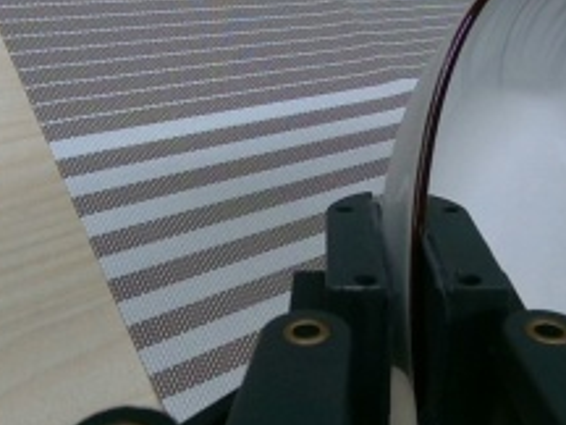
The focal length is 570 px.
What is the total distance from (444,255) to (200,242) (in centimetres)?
20.1

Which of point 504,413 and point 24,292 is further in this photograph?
point 24,292

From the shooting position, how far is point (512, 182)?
0.535 ft

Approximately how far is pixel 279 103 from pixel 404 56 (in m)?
0.13

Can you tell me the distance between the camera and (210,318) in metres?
0.25

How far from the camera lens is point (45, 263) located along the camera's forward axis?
9.71 inches

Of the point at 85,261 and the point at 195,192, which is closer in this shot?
the point at 85,261

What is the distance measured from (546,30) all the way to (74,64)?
0.824 feet

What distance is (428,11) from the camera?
46.7cm

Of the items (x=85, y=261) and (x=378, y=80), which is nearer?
(x=85, y=261)

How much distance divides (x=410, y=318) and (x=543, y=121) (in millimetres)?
114

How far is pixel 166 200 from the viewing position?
281 mm

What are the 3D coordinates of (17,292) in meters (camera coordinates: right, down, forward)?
(-0.103, 0.031, 0.236)

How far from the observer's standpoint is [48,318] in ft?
0.77

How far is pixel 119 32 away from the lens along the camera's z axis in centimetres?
34.3

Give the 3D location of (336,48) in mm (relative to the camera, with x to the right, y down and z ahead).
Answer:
(38, -115, 395)

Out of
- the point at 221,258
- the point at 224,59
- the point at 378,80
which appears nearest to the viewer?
the point at 221,258

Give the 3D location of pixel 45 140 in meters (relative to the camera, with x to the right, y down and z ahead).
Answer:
(-0.111, -0.034, 0.284)

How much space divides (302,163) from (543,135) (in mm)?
166

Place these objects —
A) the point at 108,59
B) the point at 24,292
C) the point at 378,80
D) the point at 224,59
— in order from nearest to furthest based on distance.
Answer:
1. the point at 24,292
2. the point at 108,59
3. the point at 224,59
4. the point at 378,80

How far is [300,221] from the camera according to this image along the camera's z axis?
0.966 feet

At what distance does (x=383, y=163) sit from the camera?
0.34m

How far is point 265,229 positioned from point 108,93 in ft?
0.37
